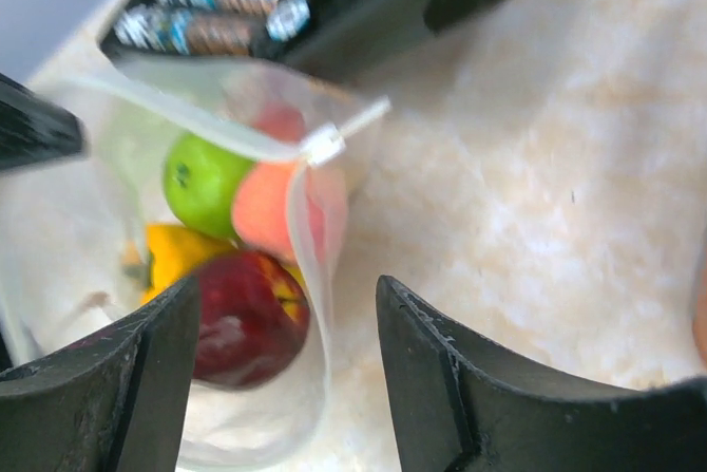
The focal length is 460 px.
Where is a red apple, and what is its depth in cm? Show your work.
Pixel: (255, 310)
Opposite edges: (250, 388), (253, 252)
Size in the image = sqrt((253 - 250)^2 + (388 - 252)^2) = 136 px
True size ≈ 6.9 cm
Distance from the camera = focal length * true size / size in the image = 460 * 6.9 / 136 = 23.3 cm
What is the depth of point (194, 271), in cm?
23.9
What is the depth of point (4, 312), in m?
0.427
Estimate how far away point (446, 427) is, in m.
0.081
